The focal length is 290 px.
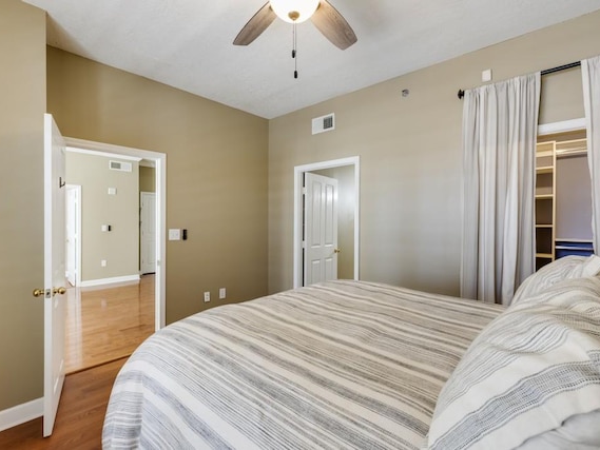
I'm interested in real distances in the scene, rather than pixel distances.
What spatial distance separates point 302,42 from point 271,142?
1929mm

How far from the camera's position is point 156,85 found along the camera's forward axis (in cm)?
300

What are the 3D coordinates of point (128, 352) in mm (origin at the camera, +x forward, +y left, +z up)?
(2851, 1742, -1292)

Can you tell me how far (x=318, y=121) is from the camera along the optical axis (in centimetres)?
360

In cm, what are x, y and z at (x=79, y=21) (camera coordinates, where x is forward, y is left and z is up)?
(206, 162, 150)

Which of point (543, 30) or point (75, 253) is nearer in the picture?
point (543, 30)

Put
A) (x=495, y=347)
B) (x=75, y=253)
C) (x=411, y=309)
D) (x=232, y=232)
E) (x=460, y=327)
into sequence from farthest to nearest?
(x=75, y=253) → (x=232, y=232) → (x=411, y=309) → (x=460, y=327) → (x=495, y=347)

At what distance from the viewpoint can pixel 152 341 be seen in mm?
1287

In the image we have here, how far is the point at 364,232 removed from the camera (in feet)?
10.6

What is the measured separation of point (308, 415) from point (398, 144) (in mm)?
2761

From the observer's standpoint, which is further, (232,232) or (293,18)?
(232,232)

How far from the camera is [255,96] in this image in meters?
3.39

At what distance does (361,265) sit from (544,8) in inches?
99.0

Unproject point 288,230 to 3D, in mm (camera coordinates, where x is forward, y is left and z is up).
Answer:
(3990, 165, -73)

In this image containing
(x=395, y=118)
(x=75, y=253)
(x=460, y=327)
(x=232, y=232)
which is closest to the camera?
(x=460, y=327)

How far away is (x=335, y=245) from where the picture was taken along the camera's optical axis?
15.1 ft

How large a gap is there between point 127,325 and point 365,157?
11.9 feet

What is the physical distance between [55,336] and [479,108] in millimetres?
3584

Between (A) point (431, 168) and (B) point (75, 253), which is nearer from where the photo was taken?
(A) point (431, 168)

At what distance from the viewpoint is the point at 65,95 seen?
2.42 meters

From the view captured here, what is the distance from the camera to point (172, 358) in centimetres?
112

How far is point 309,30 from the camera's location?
2.17 m

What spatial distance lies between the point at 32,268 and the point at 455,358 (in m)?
2.55
